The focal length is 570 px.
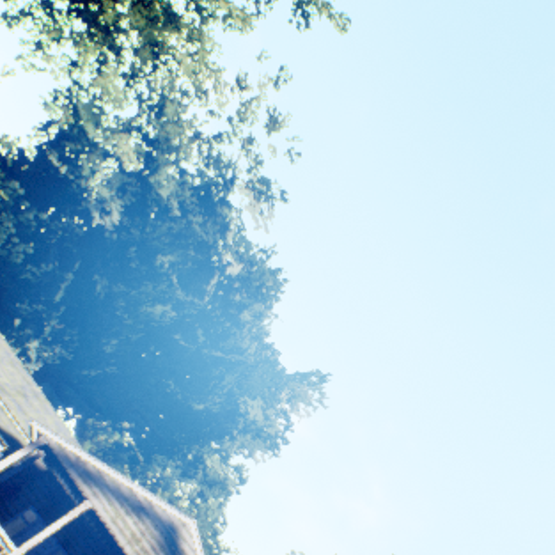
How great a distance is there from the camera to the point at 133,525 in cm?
1734

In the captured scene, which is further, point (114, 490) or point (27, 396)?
point (27, 396)

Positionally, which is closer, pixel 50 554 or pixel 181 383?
pixel 50 554

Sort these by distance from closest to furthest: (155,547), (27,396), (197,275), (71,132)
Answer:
1. (155,547)
2. (27,396)
3. (71,132)
4. (197,275)

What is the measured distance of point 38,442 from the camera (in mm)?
17529

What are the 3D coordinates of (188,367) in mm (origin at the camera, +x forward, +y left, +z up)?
(56191, 8872, -9462)

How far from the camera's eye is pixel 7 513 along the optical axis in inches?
768

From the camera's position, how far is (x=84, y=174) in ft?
162

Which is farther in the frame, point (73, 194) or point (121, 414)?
point (121, 414)

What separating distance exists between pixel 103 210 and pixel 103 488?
4246 centimetres

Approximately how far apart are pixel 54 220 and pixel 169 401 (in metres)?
19.6

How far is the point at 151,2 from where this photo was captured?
2131cm

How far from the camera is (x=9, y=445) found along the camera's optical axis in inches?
688

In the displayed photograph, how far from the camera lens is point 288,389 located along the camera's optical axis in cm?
5177

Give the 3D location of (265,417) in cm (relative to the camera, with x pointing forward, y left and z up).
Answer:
(4945, 112, -1285)

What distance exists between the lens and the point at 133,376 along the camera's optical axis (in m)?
51.3

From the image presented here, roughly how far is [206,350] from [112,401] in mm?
10184

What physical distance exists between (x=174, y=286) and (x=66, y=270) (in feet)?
31.6

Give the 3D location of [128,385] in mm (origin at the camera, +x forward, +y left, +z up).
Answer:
(53199, 14172, -10661)

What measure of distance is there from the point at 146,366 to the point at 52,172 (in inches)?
741

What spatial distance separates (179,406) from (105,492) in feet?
125

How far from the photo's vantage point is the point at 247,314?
171 feet

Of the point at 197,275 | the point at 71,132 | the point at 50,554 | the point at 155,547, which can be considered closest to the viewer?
the point at 155,547
